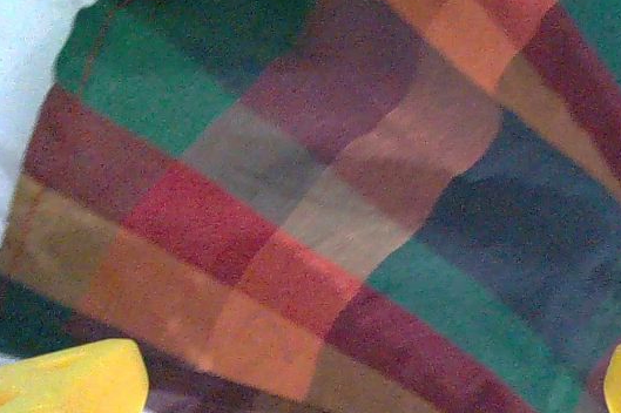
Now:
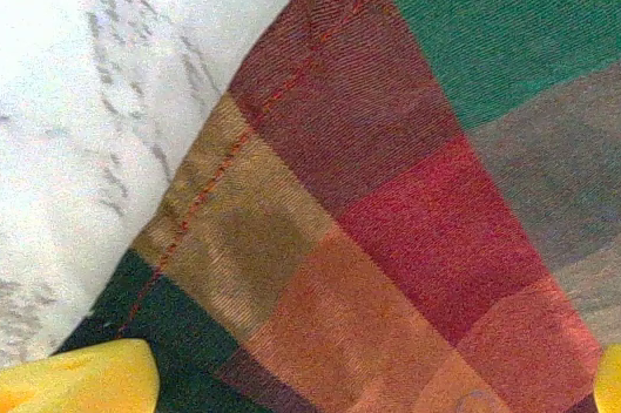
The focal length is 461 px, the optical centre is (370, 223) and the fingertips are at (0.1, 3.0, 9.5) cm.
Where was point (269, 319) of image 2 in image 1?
[92, 290]
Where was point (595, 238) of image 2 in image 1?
[293, 199]
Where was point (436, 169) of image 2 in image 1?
[171, 183]
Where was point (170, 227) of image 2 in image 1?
[11, 250]
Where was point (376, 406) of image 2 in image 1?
[182, 332]
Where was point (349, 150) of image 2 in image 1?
[110, 186]
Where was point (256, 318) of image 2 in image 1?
[80, 292]
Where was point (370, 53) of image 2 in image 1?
[94, 135]
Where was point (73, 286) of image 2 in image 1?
out of view
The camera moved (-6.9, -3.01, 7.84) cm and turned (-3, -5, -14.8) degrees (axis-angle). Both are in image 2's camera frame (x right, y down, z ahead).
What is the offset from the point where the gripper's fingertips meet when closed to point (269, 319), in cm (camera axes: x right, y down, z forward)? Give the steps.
In image 1: (92, 290)
Lens distortion: small
Corrected for the turn = (92, 290) rotated by (3, 5, 14.8) degrees = (140, 199)
Parallax in x = 140 - 269 = -129 px
Pixels from centre = 140 - 370 = -230 px
Depth = (focal length × move right - pixels from centre × move ahead) / parallax = (461 × (-6.9) - (-230) × 7.84) / (-129) = (-3180.9 - (-1803.2)) / (-129) = -1377.7 / (-129) = 10.7 cm
Right of the camera = (x - centre x) × depth / focal length = (269 - 370) × 10.7 / 461 = -2.3 cm
Down from the camera = (y - centre y) × depth / focal length = (319 - 223) × 10.7 / 461 = 2.2 cm
From the fingertips = (right, down, depth) - fingertips = (-2.3, 2.2, 10.7) - (0.1, 3.0, 9.5) = (-2.4, -0.8, 1.2) cm
Between the fingers? maybe
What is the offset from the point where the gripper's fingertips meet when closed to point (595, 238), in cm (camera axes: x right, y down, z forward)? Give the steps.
In image 1: (293, 199)
Lens distortion: small
Corrected for the turn = (293, 199) rotated by (3, 5, 14.8) degrees = (345, 162)
Parallax in x = 345 - 595 = -250 px
Pixels from centre = 345 - 370 = -25 px
Depth = (focal length × move right - pixels from centre × move ahead) / parallax = (461 × (-6.9) - (-25) × 7.84) / (-250) = (-3180.9 - (-196)) / (-250) = -2984.9 / (-250) = 11.9 cm
Right of the camera = (x - centre x) × depth / focal length = (595 - 370) × 11.9 / 461 = 5.8 cm
Down from the camera = (y - centre y) × depth / focal length = (238 - 223) × 11.9 / 461 = 0.4 cm
From the fingertips = (right, down, depth) - fingertips = (5.8, 0.4, 11.9) - (0.1, 3.0, 9.5) = (5.7, -2.6, 2.4) cm
Between the fingers? no
